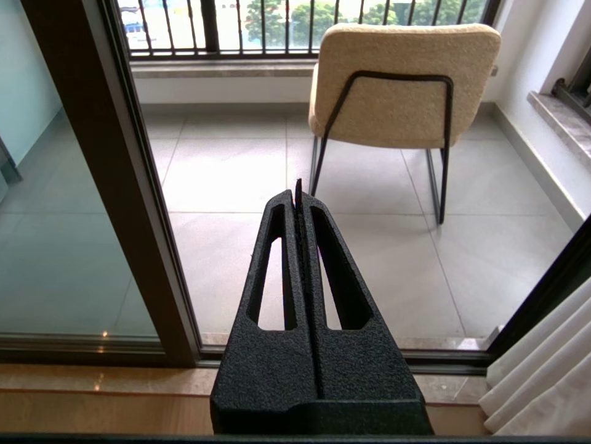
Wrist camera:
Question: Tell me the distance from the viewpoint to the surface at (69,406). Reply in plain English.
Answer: Depth: 1.120 m.

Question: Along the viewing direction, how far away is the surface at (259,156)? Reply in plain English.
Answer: Roughly 2.042 m.

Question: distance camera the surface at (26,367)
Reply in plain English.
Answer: 1.180 m, roughly.

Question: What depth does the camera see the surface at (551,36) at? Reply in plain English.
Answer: Close to 1.910 m.

